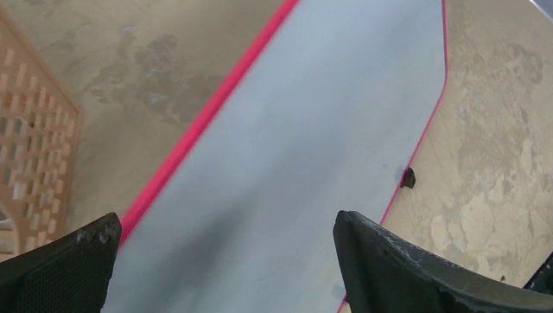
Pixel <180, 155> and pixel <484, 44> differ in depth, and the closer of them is pixel <180, 155>.
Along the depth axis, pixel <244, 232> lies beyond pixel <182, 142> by 5.0 cm.
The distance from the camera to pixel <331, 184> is 30.2 cm.
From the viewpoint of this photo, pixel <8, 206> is 27.0 cm away.
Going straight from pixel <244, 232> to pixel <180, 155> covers 7.4 cm.
